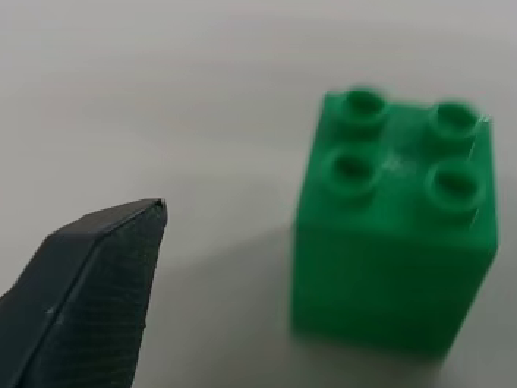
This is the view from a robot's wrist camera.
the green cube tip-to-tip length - 5 cm.
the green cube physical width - 3 cm.
